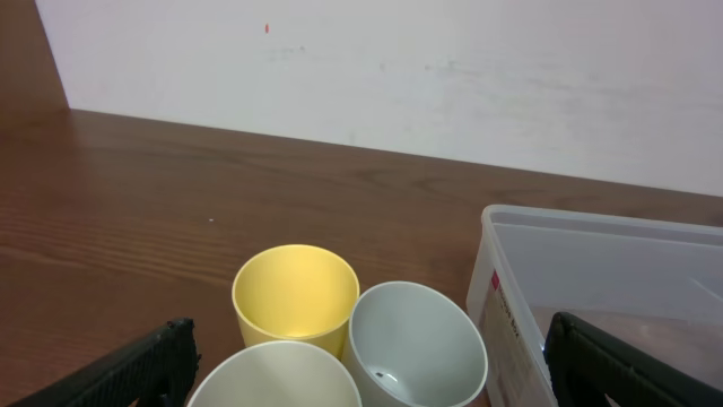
Q: Please report the distance between the lens and the point at column 71, row 284. Tell me briefly.
A: About 12.2 inches.
Q: Please report the distance between the lens and the point at column 655, row 225. Tell me briefly.
A: About 12.1 inches.
Q: Please report the distance between the lens and the grey cup seen at column 416, row 341. Tell me briefly.
A: About 9.7 inches.
Q: Please report the distance between the lens and the cream cup seen at column 278, row 379. Tell me briefly.
A: About 7.5 inches.
Q: Please report the distance between the lens and the yellow cup seen at column 294, row 296. Tell me briefly.
A: About 10.5 inches.
Q: Please report the distance between the lens and the point at column 653, row 300. Tell me briefly.
A: About 13.4 inches.
Q: Tell me the distance from the viewpoint to the point at column 516, row 114. Tell me briefly.
A: Maybe 21.8 inches.
Q: Now find how far the point at column 655, row 225 is from the cream cup seen at column 278, row 379. Tell me briefly.
A: That's roughly 12.7 inches.
